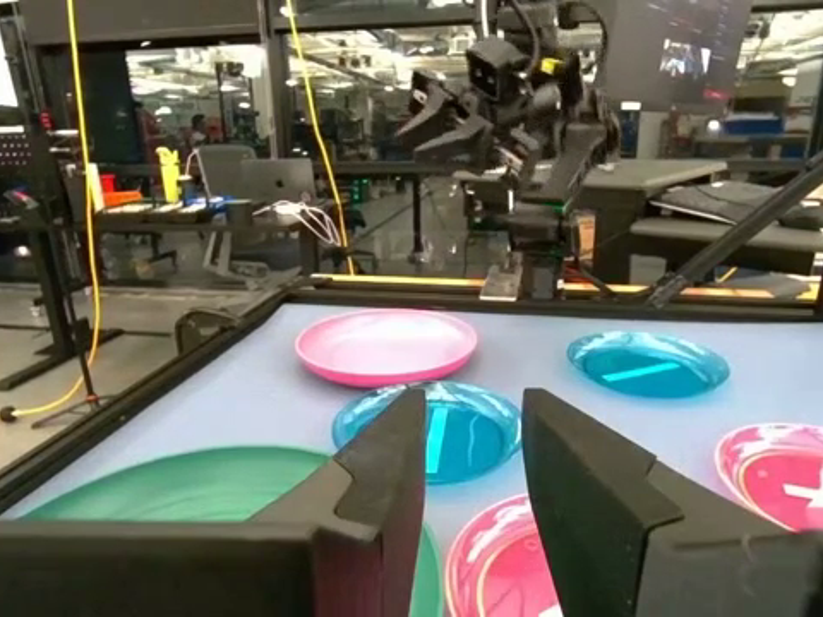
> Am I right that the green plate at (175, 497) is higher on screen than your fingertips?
No
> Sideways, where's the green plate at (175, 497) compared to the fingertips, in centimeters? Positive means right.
-16
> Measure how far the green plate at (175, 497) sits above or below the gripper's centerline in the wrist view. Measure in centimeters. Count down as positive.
17
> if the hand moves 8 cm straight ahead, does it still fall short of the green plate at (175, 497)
Yes
